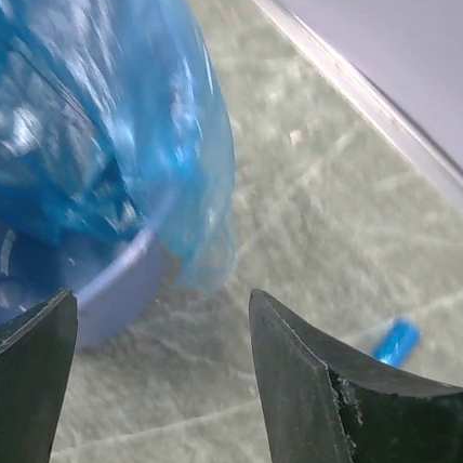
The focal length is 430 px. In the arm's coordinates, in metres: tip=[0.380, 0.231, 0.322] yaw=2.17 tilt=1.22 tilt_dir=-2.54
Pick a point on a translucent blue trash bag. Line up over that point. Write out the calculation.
Translucent blue trash bag: at (68, 108)
Going straight down, the gripper lands at: (172, 366)
Offset right in the picture ≈ -0.060 m
Offset up in the picture ≈ 0.130 m
Picture right, in the arm's axes = (cos(yaw), sin(yaw)) = (cos(2.17), sin(2.17)) = (-0.564, 0.826)
Picture up, in the arm's axes = (-sin(yaw), cos(yaw)) = (-0.826, -0.564)
Move = offset right * picture right + offset up * picture up = -0.060 * (-0.564, 0.826) + 0.130 * (-0.826, -0.564) = (-0.074, -0.123) m
New position = tip + move = (0.380, 0.231) + (-0.074, -0.123) = (0.306, 0.108) m
Length of the move = sqrt((-0.074)^2 + (-0.123)^2) = 0.144 m
Already lined up (within 0.02 m)? 0.144 >= 0.02, so no
